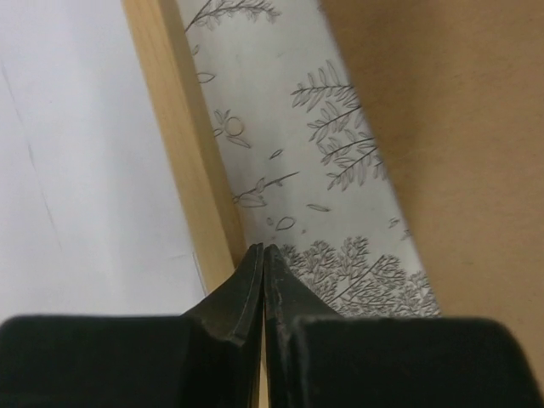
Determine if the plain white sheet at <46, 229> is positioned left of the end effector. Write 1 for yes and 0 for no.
1

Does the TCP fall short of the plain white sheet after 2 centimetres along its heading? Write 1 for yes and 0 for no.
1

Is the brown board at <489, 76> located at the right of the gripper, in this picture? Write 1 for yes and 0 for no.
1

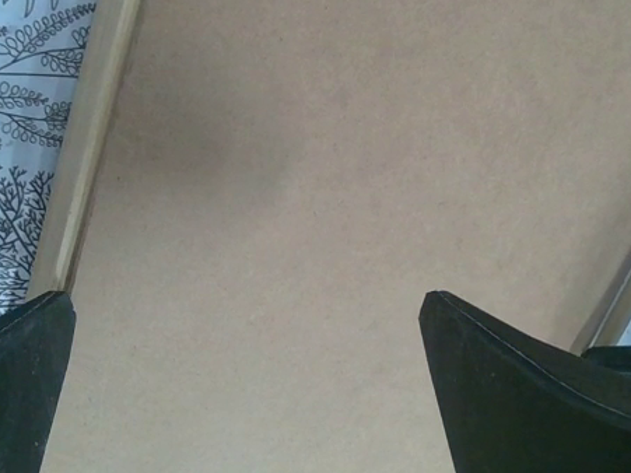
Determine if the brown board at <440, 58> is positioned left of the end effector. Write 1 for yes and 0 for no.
0

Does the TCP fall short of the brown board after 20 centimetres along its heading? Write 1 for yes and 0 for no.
0

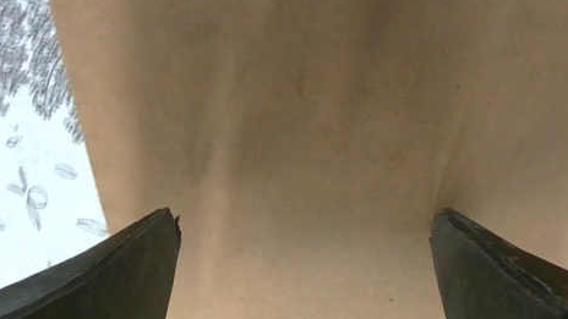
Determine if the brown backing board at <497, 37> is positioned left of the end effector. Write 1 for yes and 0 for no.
0

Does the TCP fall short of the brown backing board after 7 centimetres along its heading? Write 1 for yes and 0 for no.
0

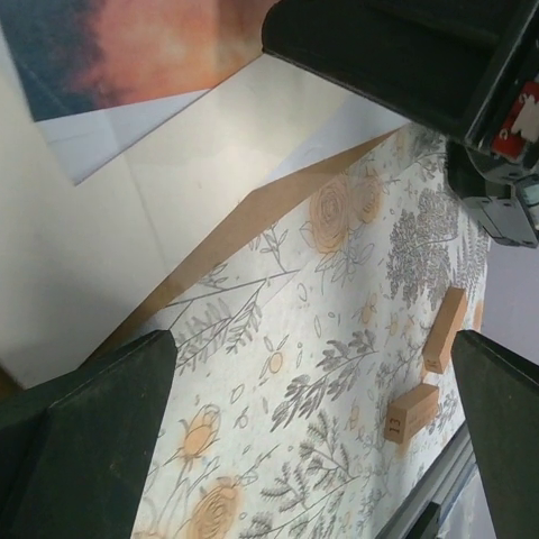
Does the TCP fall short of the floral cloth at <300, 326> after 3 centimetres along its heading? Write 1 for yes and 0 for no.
1

